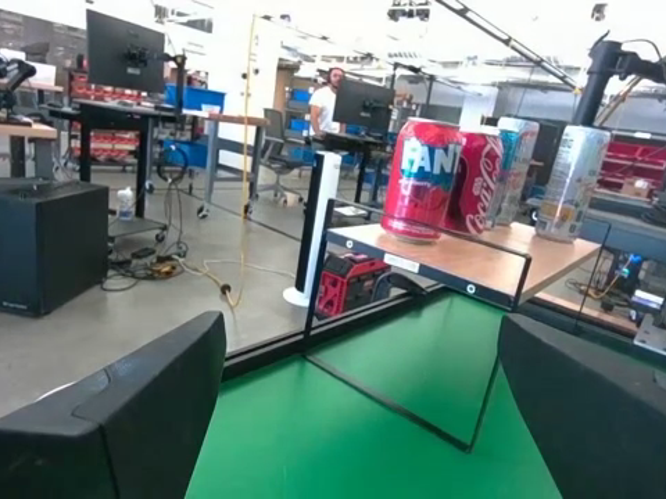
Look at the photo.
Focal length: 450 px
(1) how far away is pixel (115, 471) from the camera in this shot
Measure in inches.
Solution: approx. 2.3 in
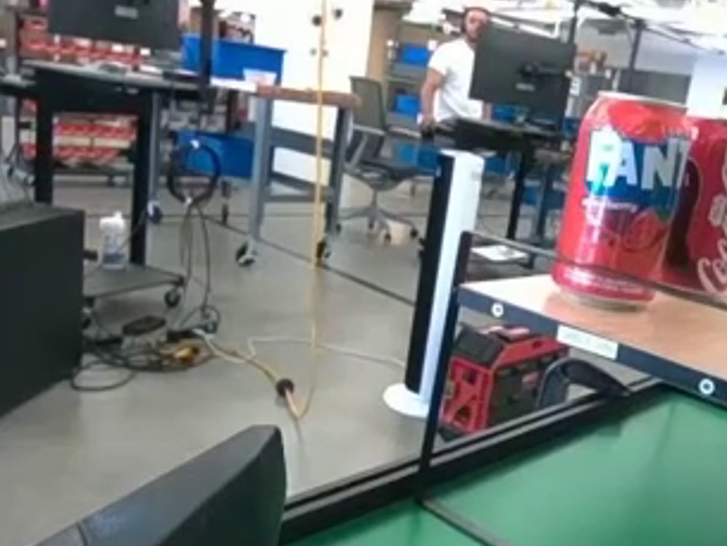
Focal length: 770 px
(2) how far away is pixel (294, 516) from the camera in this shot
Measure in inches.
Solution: approx. 16.9 in
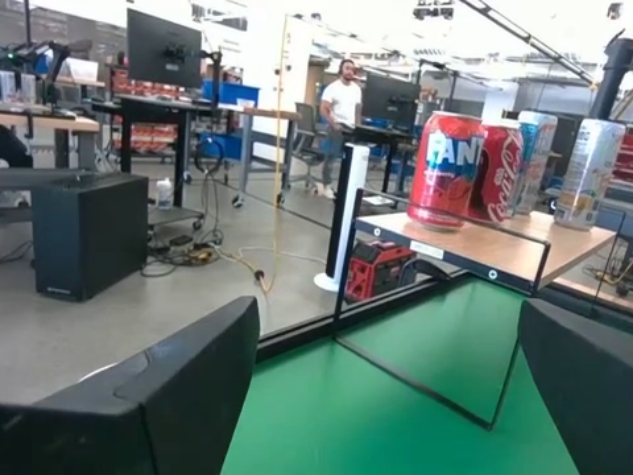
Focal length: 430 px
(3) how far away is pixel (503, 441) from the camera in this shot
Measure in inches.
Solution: approx. 14.2 in
